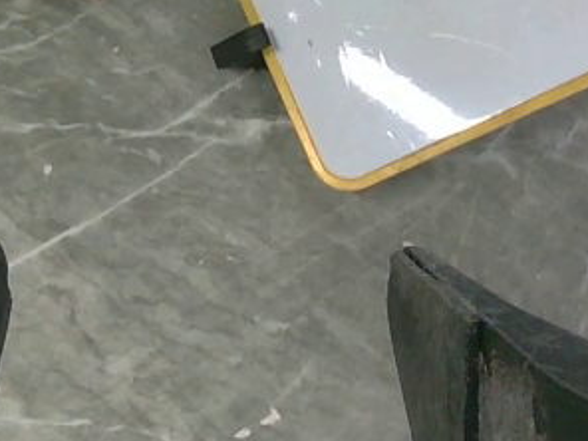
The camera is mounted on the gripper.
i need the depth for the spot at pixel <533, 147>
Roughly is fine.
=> 45cm
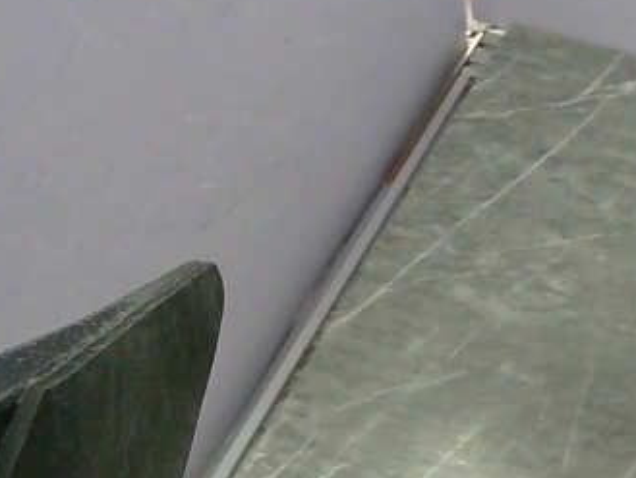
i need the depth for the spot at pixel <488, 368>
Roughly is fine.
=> 52cm
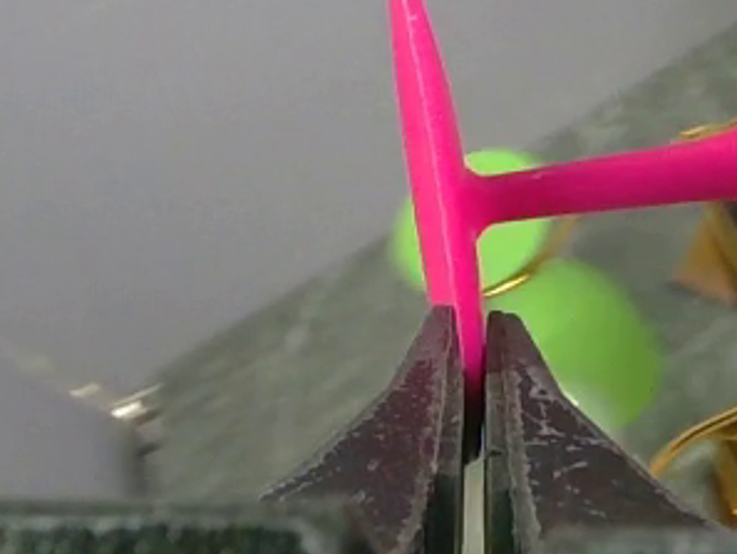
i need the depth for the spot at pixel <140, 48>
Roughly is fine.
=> 60cm
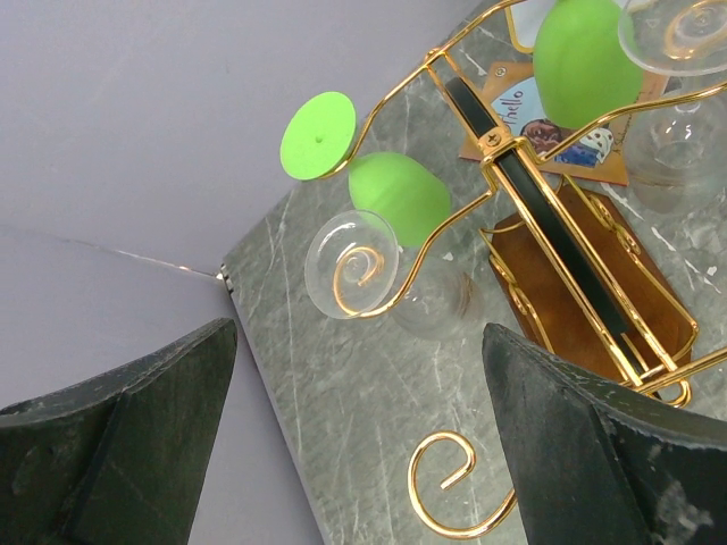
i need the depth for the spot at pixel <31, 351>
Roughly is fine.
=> 46cm
